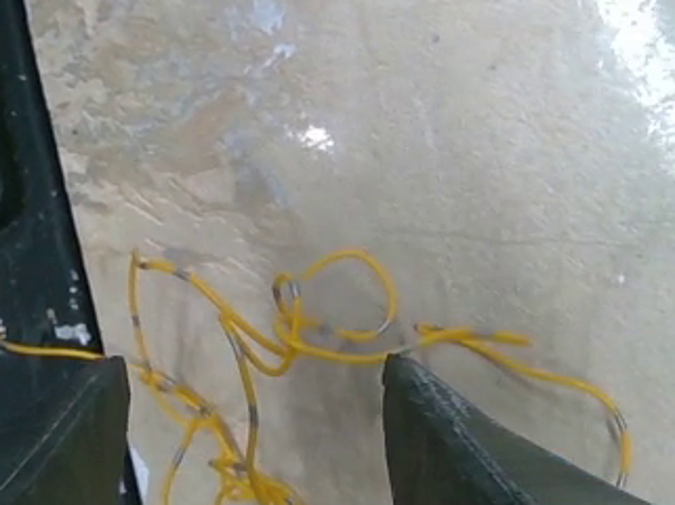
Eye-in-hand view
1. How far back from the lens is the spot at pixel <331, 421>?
Looks like 20.2 cm.
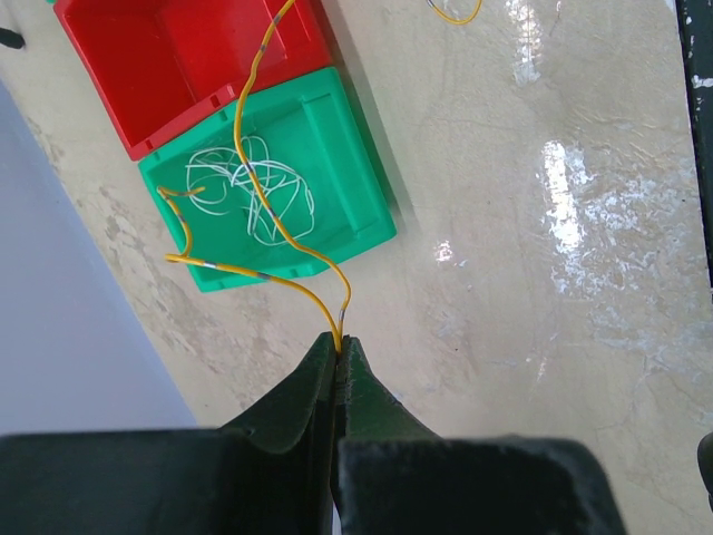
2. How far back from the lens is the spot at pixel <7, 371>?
Looks like 57.6 cm.
